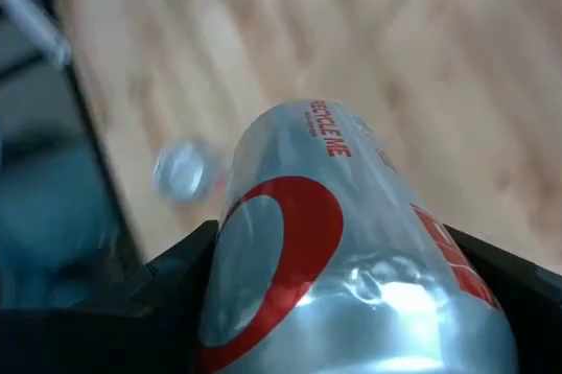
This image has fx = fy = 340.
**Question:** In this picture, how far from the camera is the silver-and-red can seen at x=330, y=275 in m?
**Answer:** It's about 0.061 metres away.

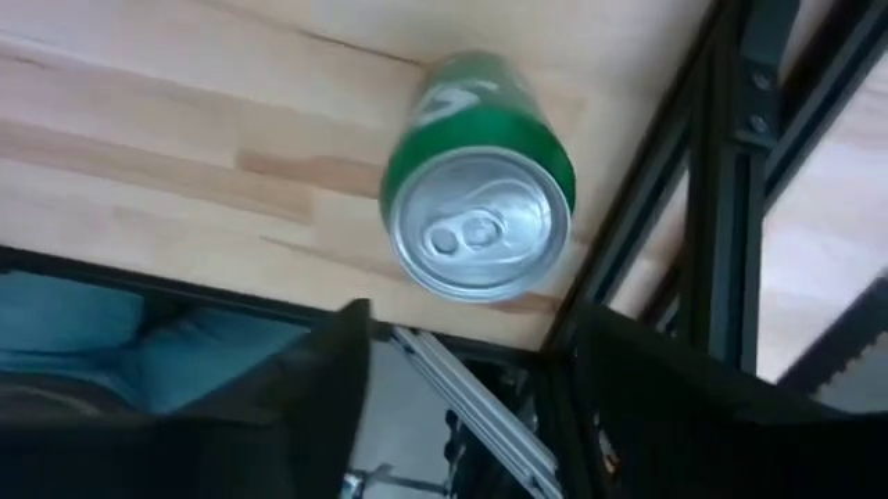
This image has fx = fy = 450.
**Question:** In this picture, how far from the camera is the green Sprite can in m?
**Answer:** It's about 0.130 metres away.

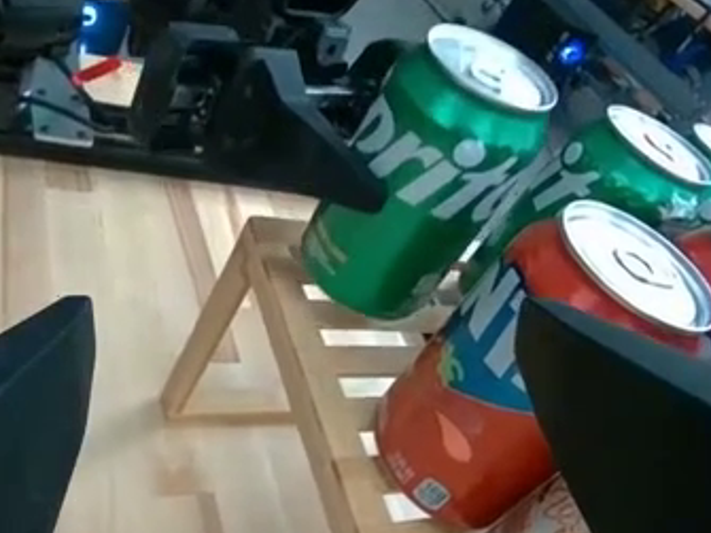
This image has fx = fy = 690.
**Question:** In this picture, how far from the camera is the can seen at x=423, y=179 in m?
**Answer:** It's about 0.261 metres away.

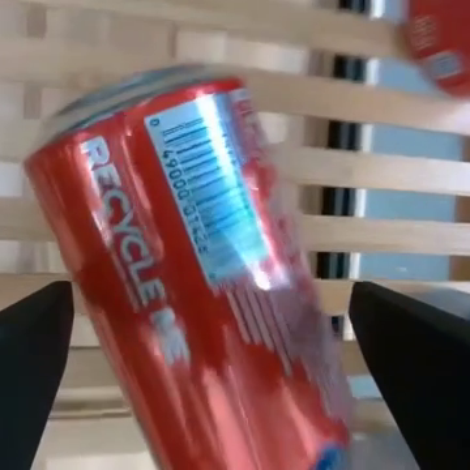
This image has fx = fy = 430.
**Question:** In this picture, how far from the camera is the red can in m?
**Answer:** It's about 0.090 metres away.

